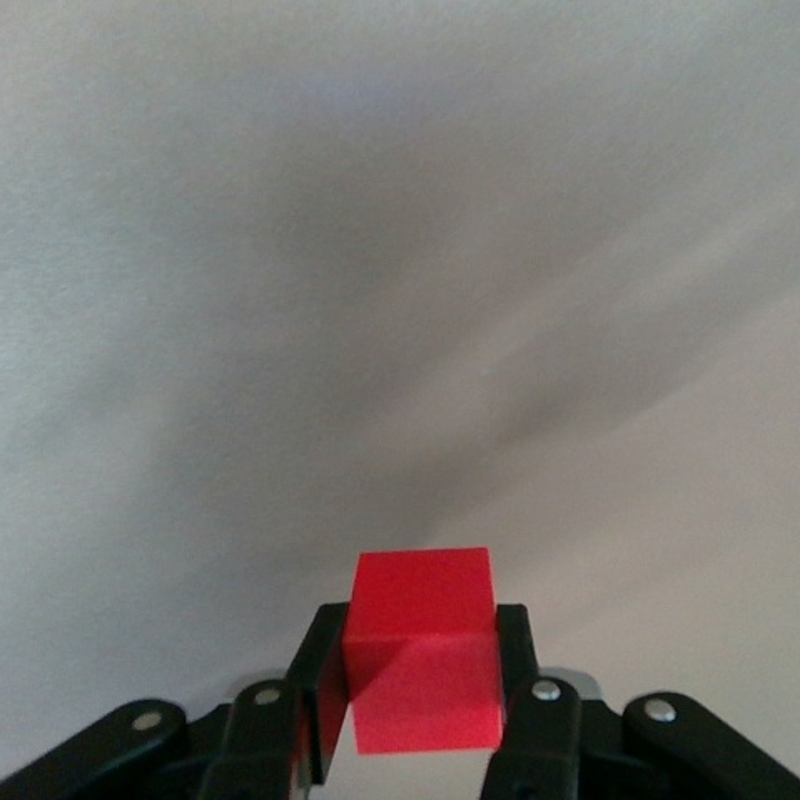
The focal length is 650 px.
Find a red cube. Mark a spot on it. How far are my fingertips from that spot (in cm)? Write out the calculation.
Where the fingertips would meet: at (422, 637), depth: about 16.4 cm
Red cube: at (421, 632), depth: about 14.4 cm
Ahead = object depth - fingertip depth = 14.4 - 16.4 = -2.0 cm
Right of the fingertips: about 0.1 cm
Down from the fingertips: about -0.8 cm
Distance = sqrt(ahead^2 + right^2 + down^2) = sqrt((-2.0)^2 + 0.1^2 + (-0.8)^2) = 2.2 cm
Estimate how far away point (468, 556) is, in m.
0.17
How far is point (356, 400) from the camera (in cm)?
22.0
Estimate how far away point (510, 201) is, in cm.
18.7
